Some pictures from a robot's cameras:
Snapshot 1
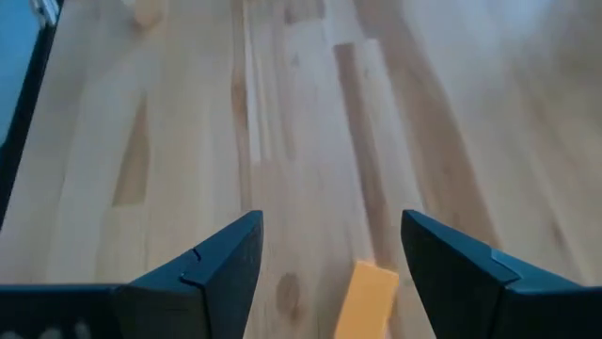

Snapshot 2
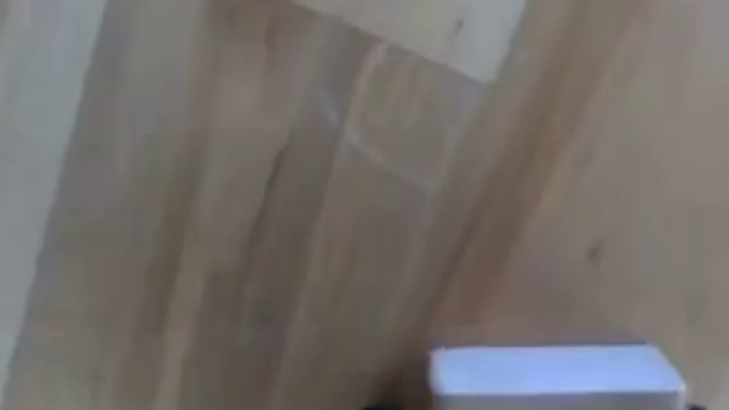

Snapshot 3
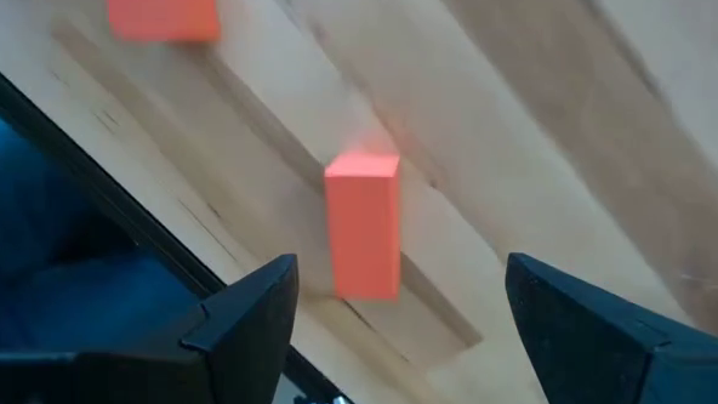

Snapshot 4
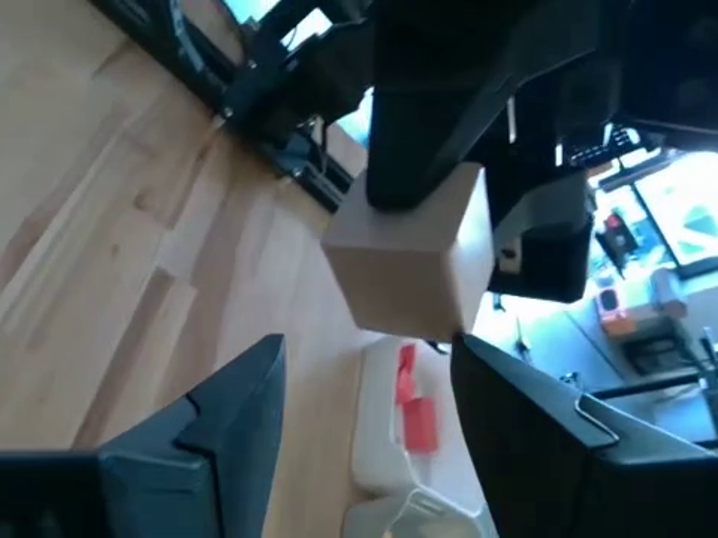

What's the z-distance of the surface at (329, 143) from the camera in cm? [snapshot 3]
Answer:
19cm
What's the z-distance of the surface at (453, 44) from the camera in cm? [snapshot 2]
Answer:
10cm
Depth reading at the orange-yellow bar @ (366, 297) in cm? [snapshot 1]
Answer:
20cm
